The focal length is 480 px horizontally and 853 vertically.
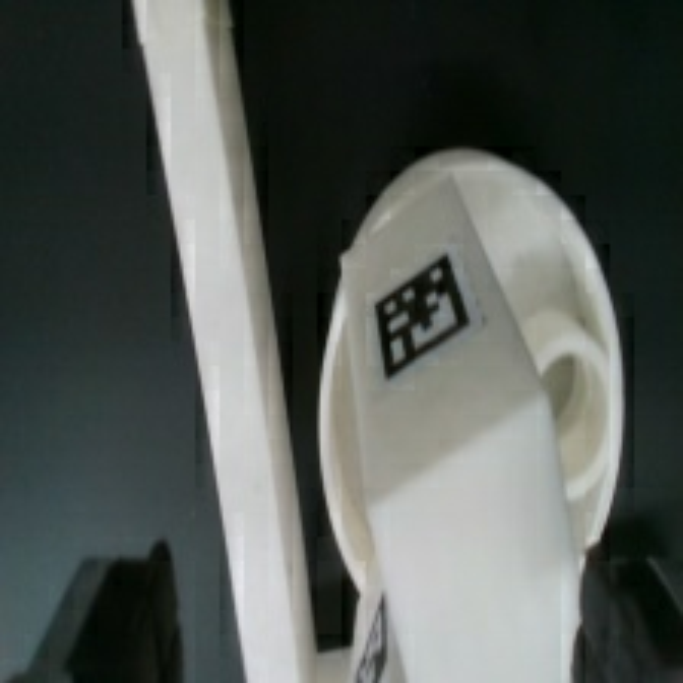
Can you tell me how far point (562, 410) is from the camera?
0.604 ft

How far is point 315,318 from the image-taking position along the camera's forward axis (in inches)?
7.57

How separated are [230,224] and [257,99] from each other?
0.038 m

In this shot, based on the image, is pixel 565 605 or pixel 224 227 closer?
pixel 565 605

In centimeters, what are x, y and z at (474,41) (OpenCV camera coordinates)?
(4.6, -5.9, 17.3)

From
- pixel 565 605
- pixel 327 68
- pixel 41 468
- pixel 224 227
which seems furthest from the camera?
pixel 41 468

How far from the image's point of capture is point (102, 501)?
21.1cm

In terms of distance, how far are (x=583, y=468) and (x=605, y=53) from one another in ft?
0.270

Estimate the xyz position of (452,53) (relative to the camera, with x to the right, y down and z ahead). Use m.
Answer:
(0.038, -0.057, 0.174)

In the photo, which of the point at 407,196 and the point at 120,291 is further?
the point at 120,291

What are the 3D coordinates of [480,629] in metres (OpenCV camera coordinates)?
(0.026, 0.032, 0.094)

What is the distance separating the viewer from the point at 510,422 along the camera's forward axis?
0.284 feet

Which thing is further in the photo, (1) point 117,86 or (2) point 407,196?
(1) point 117,86

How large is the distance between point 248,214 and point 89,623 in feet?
0.368

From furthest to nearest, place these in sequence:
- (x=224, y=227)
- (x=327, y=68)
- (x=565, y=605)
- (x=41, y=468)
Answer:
(x=41, y=468), (x=327, y=68), (x=224, y=227), (x=565, y=605)

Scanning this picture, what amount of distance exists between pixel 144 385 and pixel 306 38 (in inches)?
4.08

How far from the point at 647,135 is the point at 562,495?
12.3 cm

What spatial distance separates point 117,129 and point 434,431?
150 millimetres

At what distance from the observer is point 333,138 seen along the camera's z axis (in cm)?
18.1

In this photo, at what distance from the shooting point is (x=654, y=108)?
172 millimetres

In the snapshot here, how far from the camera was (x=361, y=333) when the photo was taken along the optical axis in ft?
0.393

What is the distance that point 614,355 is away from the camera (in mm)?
154

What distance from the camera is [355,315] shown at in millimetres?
126
